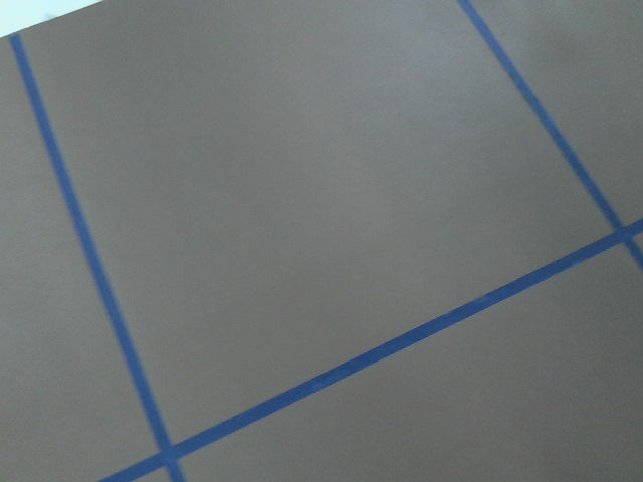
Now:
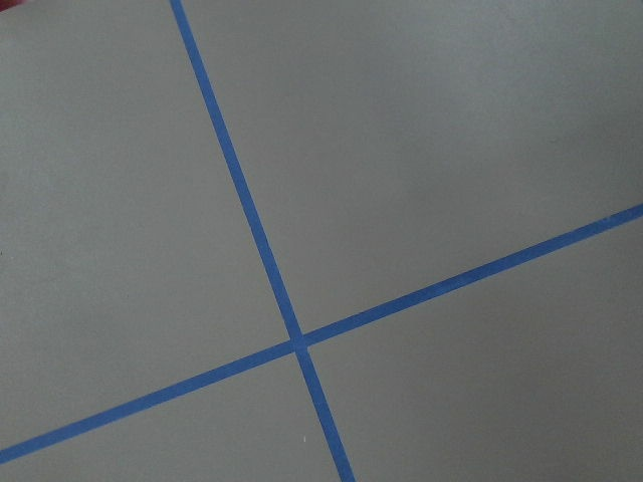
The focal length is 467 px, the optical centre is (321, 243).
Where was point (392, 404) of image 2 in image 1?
out of view
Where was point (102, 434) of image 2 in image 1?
out of view
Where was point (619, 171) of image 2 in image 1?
[560, 225]
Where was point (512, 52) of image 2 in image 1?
[448, 111]
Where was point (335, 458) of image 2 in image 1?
out of view
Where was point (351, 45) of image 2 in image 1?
[289, 113]
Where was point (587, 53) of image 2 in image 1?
[521, 108]
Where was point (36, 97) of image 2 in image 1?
out of view
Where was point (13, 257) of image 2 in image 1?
out of view
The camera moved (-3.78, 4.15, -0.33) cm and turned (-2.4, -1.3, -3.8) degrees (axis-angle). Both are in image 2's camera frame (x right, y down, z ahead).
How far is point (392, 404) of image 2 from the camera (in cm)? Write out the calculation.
Same point in image 1: out of view, so can't triangulate
Depth ≈ 34.9 cm
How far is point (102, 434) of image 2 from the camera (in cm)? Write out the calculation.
Same point in image 1: out of view, so can't triangulate
Depth ≈ 35.5 cm
